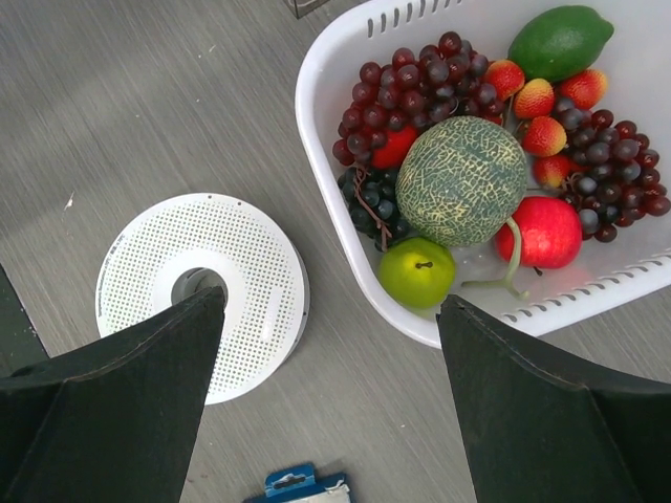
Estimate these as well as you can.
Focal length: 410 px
From the camera's view, which side of the gripper is the netted melon on, right or left?
Answer: right
As the camera sees it, on which side, right or left, is the netted melon free to be touched without a sideways swipe also catching the white perforated reel?
Answer: right
To protect a centred gripper from the lime, on which side should a bumper pad go, right or left?
Answer: right
If you stood behind the camera looking the way it points, which hand would be on the side of the lime: left or right?
Answer: right
If the red apple were shoved to the left across the picture, would it head toward the middle or the edge?
Answer: the middle
